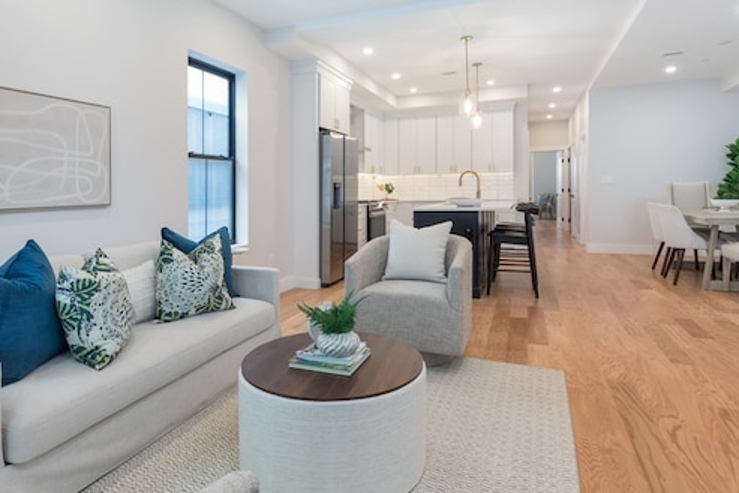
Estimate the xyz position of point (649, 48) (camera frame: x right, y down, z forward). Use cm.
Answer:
(317, -224, 532)

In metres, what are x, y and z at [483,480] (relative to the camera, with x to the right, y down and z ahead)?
(0.43, 0.87, 1.83)

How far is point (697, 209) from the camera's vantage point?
21.7 feet

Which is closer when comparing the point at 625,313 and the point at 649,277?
the point at 625,313

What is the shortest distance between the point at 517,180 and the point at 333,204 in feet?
13.0

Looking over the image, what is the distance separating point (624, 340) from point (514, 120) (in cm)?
531

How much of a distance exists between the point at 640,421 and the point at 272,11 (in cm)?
418

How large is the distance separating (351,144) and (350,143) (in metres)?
0.05

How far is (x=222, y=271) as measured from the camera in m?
2.72

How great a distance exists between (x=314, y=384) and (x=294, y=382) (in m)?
0.07

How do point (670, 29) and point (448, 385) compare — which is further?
point (670, 29)

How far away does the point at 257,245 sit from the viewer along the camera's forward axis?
4793mm

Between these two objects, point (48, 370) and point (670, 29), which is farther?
point (670, 29)

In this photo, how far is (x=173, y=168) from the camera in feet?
11.9

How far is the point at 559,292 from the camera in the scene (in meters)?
4.99

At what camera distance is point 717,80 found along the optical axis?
6966 millimetres

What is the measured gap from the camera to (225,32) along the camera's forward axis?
13.6ft

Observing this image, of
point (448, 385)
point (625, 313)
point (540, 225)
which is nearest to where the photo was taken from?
point (448, 385)

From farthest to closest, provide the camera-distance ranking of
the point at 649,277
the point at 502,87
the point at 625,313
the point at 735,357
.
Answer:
1. the point at 502,87
2. the point at 649,277
3. the point at 625,313
4. the point at 735,357

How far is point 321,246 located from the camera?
5403mm

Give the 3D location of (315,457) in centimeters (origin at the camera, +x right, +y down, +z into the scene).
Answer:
(-18, 69, 160)

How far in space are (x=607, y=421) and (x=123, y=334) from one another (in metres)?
2.23

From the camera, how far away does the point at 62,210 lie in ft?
9.07
